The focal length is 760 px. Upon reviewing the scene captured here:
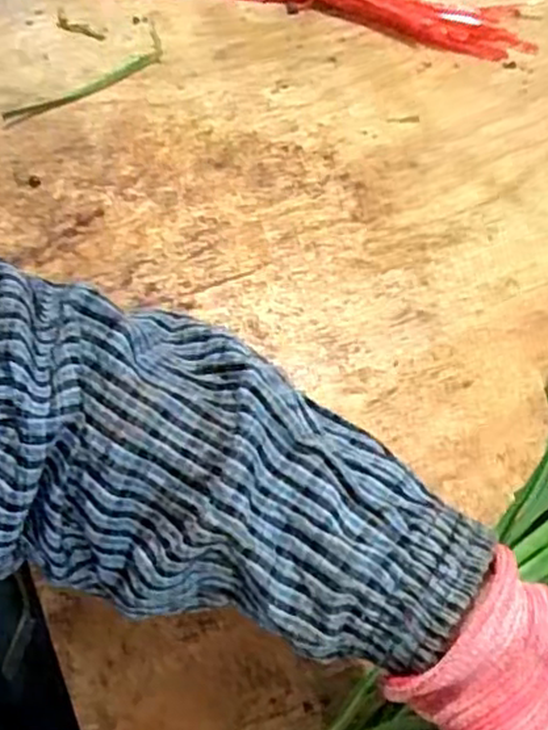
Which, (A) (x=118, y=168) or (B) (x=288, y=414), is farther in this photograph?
(A) (x=118, y=168)

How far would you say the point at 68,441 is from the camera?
0.249 meters

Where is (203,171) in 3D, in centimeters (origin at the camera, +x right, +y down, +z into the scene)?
(-5.0, -13.4, 53.5)

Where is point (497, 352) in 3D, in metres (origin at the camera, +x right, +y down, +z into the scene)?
(0.130, -0.007, 0.449)

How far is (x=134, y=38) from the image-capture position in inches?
24.16

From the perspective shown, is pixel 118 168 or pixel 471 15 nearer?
pixel 118 168

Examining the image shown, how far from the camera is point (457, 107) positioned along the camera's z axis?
0.579 metres

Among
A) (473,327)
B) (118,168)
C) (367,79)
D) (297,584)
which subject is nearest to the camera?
(297,584)

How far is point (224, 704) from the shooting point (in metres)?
0.331

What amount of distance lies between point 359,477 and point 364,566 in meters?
0.032

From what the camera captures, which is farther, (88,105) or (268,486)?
(88,105)

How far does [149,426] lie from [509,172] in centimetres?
38.3

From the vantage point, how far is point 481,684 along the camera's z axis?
22.6 centimetres

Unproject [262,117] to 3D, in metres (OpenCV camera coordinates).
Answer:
(-0.009, -0.182, 0.571)

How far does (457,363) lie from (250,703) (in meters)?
0.222

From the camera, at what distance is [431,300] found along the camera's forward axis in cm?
47.1

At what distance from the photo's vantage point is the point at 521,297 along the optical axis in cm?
47.4

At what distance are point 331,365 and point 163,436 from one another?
204mm

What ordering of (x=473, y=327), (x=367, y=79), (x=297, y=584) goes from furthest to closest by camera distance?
(x=367, y=79) → (x=473, y=327) → (x=297, y=584)

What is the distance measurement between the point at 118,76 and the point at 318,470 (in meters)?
0.439

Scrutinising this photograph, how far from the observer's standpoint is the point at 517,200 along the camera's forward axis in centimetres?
52.3

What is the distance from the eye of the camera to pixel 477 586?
0.237m

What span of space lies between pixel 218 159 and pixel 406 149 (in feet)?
0.436
